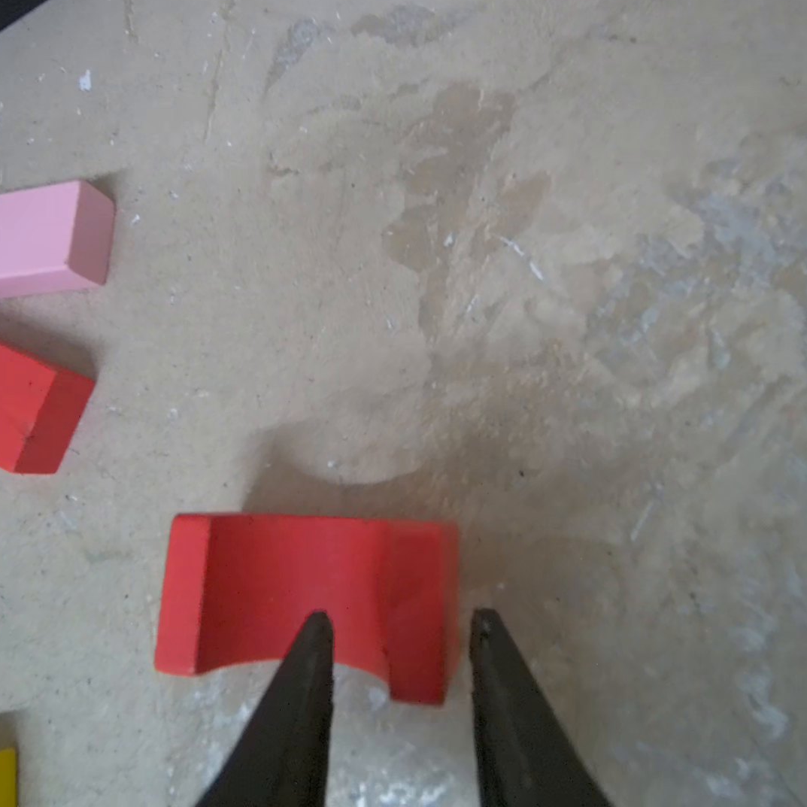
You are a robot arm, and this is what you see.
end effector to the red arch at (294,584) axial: 17 mm
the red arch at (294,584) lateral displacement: 22 mm to the left
